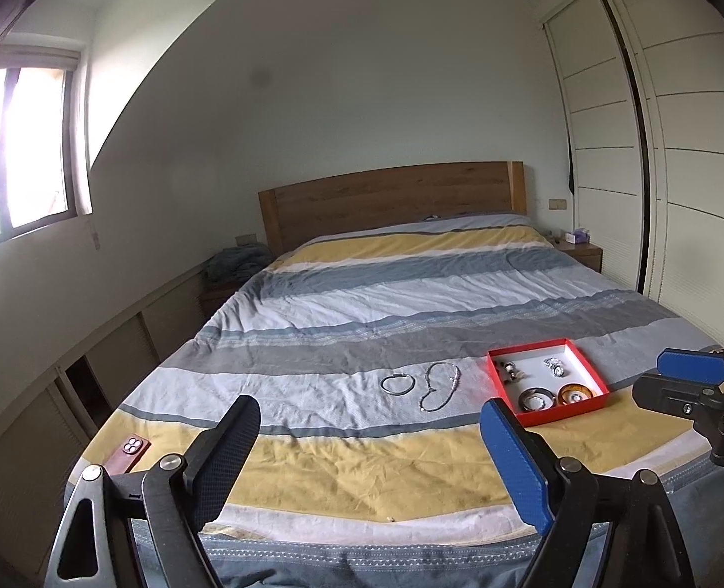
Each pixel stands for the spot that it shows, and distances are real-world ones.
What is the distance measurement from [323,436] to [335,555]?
245 mm

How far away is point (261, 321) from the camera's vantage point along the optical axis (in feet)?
3.494

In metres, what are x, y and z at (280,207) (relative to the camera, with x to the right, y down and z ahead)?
(-0.574, -0.614, 2.074)

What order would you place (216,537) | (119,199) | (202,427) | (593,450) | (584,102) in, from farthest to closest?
(584,102) > (119,199) > (202,427) > (593,450) > (216,537)

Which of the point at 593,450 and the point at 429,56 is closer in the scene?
the point at 593,450

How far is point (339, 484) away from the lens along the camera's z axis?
1.328 ft

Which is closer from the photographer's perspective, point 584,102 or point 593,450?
point 593,450

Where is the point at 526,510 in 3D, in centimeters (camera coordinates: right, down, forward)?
(4.5, 5.8, 5.9)

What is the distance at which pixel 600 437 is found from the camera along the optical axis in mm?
361

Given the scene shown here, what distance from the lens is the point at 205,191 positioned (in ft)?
6.734

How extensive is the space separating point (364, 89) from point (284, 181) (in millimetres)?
878

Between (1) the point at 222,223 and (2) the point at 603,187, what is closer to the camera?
(2) the point at 603,187

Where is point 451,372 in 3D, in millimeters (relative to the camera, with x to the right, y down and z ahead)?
(192, 167, 628)

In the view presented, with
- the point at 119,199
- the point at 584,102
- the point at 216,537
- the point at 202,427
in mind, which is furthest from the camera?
the point at 584,102

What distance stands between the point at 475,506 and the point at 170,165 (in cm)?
221.6

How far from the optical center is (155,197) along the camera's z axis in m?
1.484

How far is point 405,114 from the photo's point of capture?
1866 mm

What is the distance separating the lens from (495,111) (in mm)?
1797

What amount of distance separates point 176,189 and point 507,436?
2194 mm

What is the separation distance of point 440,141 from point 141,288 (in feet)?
6.851

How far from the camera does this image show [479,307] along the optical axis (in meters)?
0.906

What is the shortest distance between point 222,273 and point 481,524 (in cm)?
206.4

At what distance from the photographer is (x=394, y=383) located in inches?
24.68
